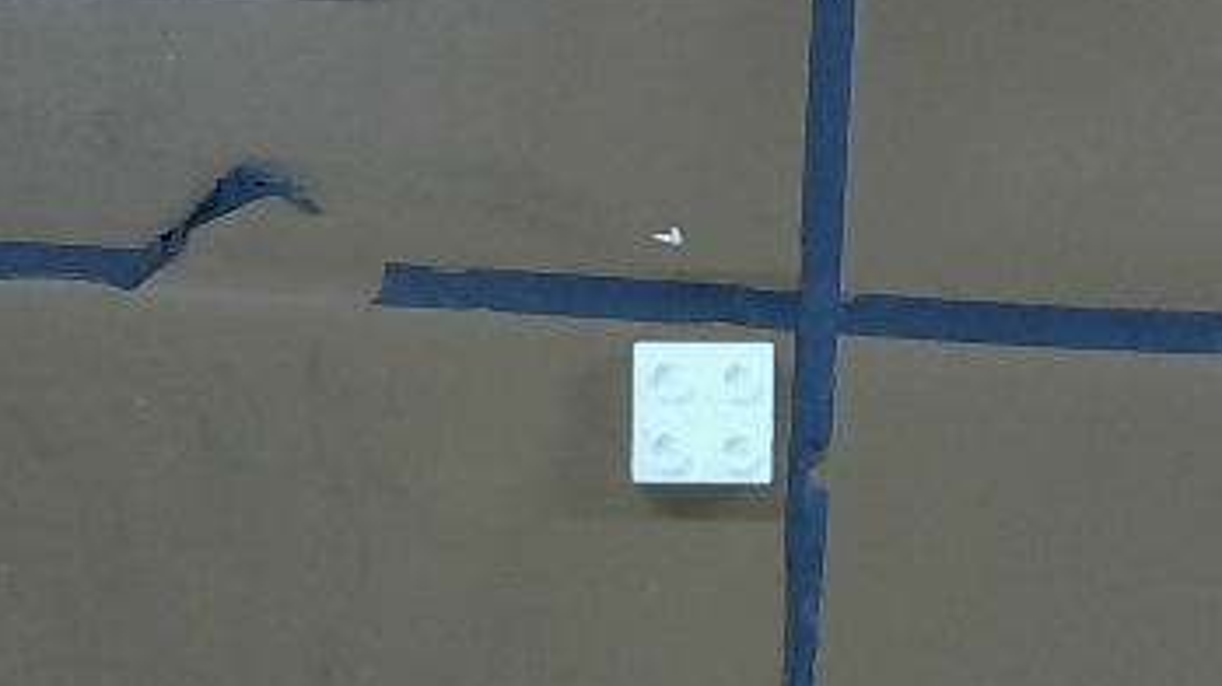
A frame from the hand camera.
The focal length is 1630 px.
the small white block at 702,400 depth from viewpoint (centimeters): 36
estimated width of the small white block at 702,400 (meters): 0.03
